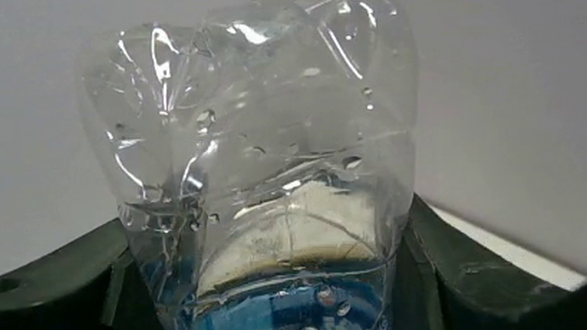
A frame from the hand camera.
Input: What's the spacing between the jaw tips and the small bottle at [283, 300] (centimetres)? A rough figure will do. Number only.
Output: 4
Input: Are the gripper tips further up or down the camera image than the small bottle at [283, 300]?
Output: up
